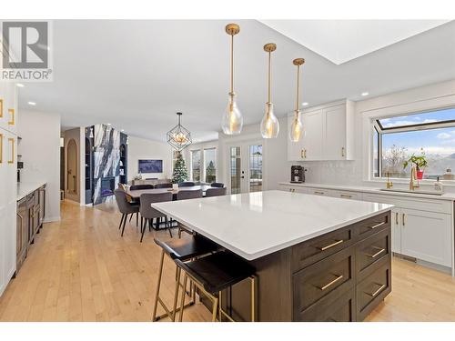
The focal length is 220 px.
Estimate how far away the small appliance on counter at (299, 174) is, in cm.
437.9
